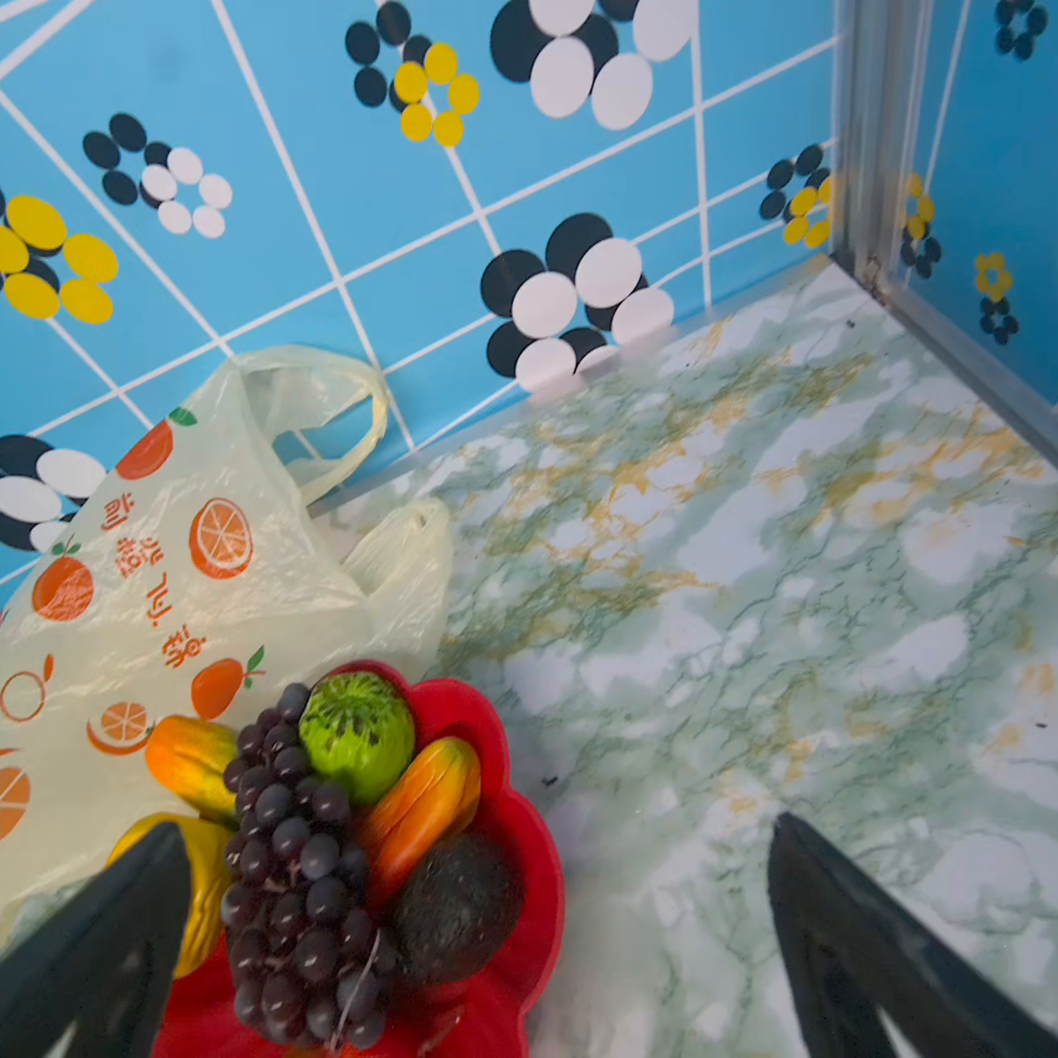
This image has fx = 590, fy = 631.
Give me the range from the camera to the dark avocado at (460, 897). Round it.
Estimated at 28 centimetres.
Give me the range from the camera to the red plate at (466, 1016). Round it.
Estimated at 29 centimetres.
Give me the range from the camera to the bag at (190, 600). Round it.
Estimated at 45 centimetres.
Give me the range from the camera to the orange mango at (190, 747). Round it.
Estimated at 35 centimetres.
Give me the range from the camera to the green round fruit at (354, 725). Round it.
Estimated at 33 centimetres.
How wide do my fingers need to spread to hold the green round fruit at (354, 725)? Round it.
Approximately 7 centimetres.
